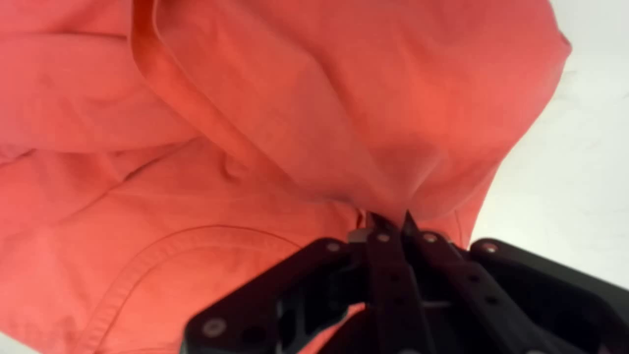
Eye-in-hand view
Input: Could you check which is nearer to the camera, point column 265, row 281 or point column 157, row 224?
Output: point column 265, row 281
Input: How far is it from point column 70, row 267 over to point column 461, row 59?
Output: roughly 10.6 inches
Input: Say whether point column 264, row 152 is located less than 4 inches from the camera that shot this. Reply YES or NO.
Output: NO
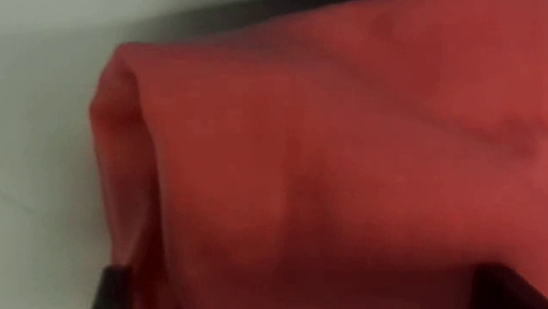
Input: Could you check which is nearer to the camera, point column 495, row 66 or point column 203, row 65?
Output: point column 203, row 65
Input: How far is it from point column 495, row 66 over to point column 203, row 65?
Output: roughly 3.3 inches
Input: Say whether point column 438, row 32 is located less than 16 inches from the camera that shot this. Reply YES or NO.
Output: YES
